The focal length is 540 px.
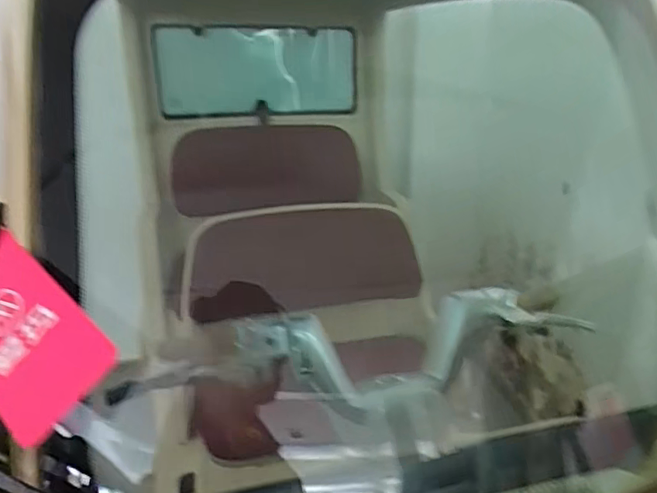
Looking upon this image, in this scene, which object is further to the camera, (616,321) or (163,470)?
(616,321)

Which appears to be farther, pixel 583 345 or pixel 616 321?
pixel 583 345

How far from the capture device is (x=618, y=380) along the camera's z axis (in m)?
1.33

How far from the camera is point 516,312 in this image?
0.80 meters

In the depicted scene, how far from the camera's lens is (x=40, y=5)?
0.55 meters

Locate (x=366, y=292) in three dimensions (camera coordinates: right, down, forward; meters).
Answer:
(0.116, 0.138, 1.606)

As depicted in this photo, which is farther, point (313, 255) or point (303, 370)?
point (313, 255)

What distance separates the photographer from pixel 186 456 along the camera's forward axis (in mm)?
1348

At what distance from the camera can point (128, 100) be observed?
2.04 metres

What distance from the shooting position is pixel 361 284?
1.60 m

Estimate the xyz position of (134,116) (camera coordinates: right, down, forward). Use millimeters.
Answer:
(-724, -487, 2075)

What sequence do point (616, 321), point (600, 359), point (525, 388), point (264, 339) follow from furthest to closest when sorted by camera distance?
point (525, 388) → point (600, 359) → point (616, 321) → point (264, 339)

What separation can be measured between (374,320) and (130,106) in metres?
1.23

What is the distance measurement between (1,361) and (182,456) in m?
0.96

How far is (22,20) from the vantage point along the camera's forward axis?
0.57 meters

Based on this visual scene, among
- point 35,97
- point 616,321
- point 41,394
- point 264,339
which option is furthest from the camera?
point 616,321

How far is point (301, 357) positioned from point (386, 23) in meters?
1.44

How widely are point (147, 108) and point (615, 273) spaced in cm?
172.6

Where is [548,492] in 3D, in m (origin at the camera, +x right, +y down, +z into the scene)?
(0.224, 0.250, 0.536)

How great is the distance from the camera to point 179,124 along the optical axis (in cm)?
240.7

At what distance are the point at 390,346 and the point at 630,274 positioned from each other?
672mm

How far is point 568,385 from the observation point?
6.024 ft

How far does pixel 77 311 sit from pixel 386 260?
1.13 metres
